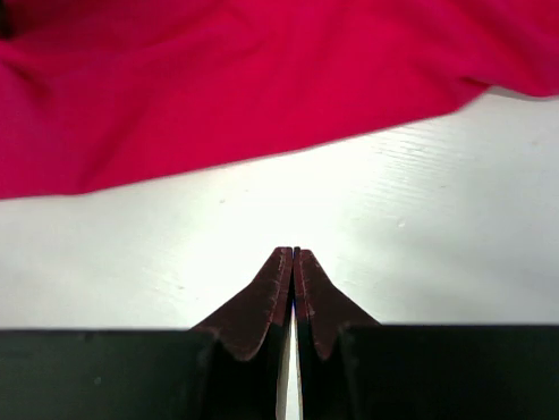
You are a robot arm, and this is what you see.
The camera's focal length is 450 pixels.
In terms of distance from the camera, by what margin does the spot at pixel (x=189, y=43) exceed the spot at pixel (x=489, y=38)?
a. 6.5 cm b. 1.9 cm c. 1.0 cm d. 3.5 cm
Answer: a. 6.5 cm
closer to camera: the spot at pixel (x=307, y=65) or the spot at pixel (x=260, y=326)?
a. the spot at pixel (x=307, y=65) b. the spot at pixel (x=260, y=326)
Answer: b. the spot at pixel (x=260, y=326)
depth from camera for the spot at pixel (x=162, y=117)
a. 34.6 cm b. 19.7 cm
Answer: a. 34.6 cm
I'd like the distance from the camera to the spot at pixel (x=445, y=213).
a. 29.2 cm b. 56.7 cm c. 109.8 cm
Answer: a. 29.2 cm
